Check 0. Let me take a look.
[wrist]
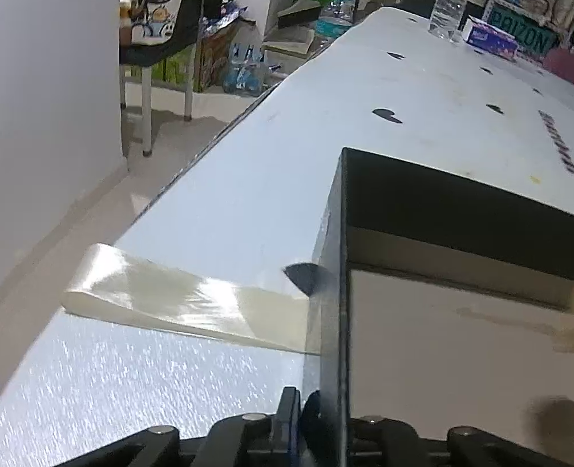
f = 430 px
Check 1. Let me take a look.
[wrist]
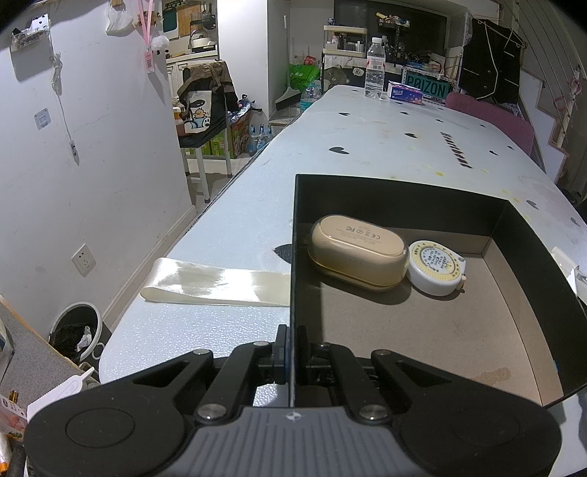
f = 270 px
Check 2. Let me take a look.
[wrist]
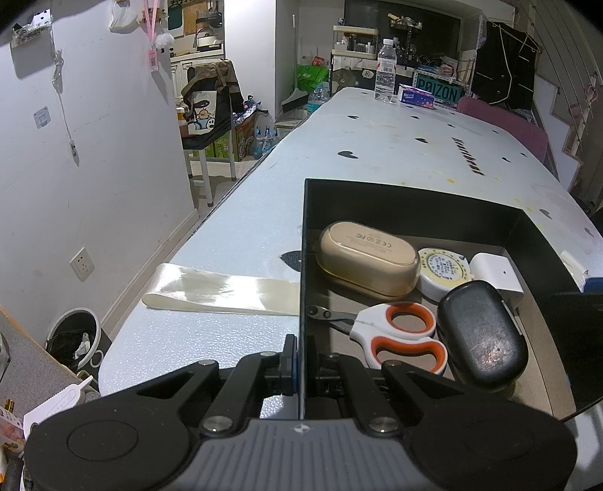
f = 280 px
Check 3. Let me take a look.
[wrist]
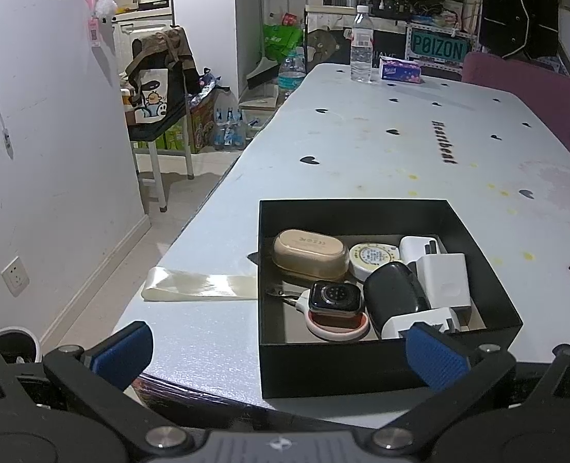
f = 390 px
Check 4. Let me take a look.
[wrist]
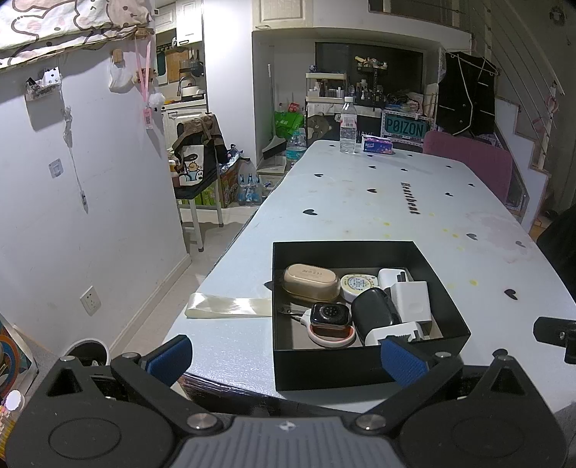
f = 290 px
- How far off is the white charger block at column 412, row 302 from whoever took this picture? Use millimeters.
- Roughly 310 mm.
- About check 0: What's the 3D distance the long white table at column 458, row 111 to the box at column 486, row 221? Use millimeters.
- Roughly 326 mm.
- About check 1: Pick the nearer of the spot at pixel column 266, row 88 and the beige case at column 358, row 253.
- The beige case at column 358, row 253.
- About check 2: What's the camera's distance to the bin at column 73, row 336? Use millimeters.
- Roughly 675 mm.
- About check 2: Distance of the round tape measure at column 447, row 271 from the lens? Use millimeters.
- Roughly 197 mm.
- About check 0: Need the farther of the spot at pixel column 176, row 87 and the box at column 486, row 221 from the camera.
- The spot at pixel column 176, row 87.
